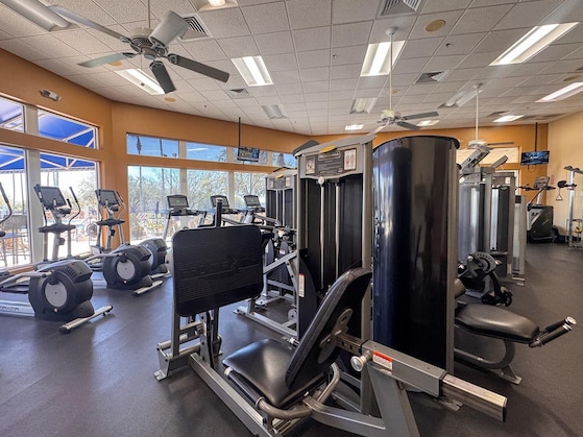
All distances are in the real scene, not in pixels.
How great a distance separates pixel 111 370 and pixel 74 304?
113 cm

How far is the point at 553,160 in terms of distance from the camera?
902cm

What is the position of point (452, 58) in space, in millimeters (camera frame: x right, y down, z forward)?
(2628, -2634, 4542)

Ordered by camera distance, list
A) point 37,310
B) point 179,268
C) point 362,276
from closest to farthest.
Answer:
point 362,276 → point 179,268 → point 37,310

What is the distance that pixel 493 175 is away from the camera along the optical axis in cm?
452

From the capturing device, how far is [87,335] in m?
2.64

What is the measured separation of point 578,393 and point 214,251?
2.67 metres

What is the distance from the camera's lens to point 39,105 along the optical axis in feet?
14.8

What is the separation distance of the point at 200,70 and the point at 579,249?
9.46m

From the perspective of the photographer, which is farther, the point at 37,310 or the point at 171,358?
the point at 37,310

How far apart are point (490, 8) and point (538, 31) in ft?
4.20

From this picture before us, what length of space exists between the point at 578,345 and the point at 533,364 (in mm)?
684

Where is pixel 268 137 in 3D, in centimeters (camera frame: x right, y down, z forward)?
(-79, -273, 899)

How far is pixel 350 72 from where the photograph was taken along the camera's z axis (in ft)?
16.1

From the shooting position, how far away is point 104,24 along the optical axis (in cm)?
333

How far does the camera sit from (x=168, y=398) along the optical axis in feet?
6.01

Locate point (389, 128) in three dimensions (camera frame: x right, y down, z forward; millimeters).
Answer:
(3122, -2897, 8825)

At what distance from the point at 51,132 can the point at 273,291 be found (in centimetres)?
510

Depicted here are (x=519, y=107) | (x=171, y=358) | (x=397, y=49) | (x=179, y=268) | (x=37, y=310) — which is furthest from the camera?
(x=519, y=107)

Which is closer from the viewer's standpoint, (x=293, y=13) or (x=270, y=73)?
(x=293, y=13)

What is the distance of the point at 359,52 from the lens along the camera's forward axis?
418 centimetres

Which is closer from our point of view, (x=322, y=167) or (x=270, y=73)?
(x=322, y=167)

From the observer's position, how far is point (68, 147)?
16.6 feet
